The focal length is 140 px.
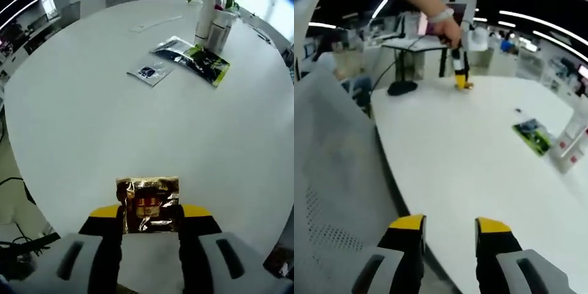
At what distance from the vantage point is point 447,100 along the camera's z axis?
39.8 cm

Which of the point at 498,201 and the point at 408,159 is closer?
the point at 498,201

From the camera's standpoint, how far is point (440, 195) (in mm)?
205

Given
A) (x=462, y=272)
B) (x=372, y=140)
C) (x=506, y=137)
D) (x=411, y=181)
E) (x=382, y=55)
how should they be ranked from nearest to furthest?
(x=462, y=272) → (x=411, y=181) → (x=372, y=140) → (x=506, y=137) → (x=382, y=55)

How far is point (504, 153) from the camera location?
0.902 feet

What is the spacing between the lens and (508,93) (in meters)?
0.499

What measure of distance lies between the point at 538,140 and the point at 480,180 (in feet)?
0.748

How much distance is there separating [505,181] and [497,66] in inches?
110.11

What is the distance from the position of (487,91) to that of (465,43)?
224 millimetres

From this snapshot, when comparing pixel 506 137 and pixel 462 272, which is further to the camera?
pixel 506 137

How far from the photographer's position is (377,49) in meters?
1.214

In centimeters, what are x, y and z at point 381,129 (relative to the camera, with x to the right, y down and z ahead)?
(-13.3, -4.0, 29.0)

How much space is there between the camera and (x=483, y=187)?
0.718 feet

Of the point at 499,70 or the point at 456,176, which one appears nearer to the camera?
the point at 456,176

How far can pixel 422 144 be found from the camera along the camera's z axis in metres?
0.271

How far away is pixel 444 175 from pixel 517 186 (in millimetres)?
137

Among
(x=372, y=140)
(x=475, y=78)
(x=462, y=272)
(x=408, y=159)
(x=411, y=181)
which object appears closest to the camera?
(x=462, y=272)

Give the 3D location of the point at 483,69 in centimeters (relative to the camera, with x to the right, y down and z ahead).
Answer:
(105.4, -196.4, 301.2)

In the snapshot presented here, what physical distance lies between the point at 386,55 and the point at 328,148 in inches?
66.08

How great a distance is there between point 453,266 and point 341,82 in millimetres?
1359

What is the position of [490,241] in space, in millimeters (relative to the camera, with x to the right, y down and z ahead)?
(28, 56, 65)

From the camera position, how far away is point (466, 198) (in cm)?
20.5

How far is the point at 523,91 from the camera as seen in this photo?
567 mm
